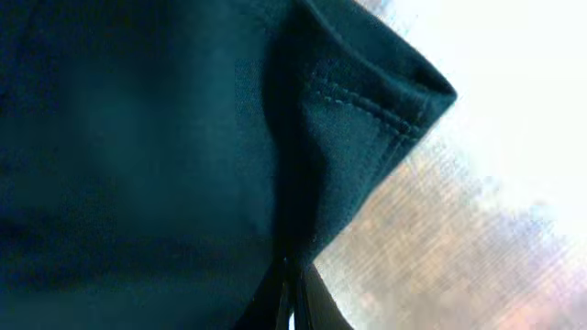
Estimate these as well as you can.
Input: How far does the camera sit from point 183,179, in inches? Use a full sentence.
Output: Measured from the camera, point 183,179 is 3.5 inches away.
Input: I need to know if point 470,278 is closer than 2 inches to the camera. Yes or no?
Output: No
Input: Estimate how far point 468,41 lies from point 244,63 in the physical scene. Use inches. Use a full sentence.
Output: A string stretched from point 244,63 to point 468,41 would measure 2.2 inches.
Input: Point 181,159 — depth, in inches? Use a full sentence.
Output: Point 181,159 has a depth from the camera of 3.4 inches.
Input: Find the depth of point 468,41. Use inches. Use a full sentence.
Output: Seen from the camera, point 468,41 lies at a depth of 2.8 inches.
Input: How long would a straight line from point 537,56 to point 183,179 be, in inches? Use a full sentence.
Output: The Euclidean distance from point 537,56 to point 183,179 measures 3.9 inches.
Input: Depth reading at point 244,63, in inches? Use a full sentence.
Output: Point 244,63 is at a depth of 3.1 inches.
